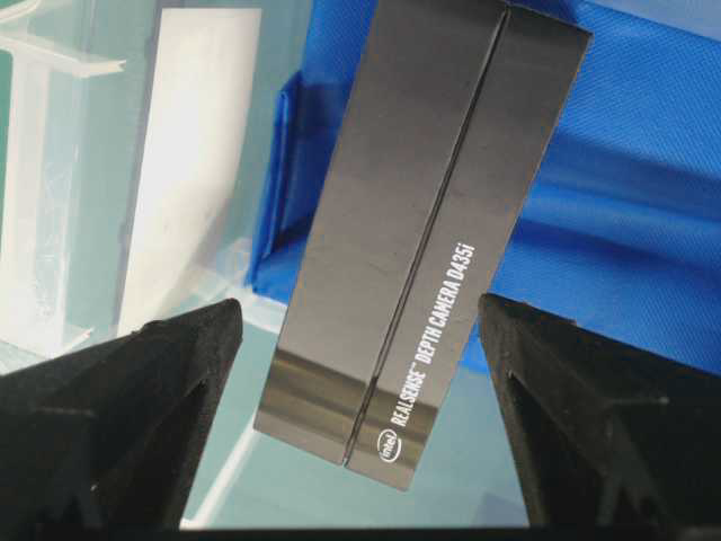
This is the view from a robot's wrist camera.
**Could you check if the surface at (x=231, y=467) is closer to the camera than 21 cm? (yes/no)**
no

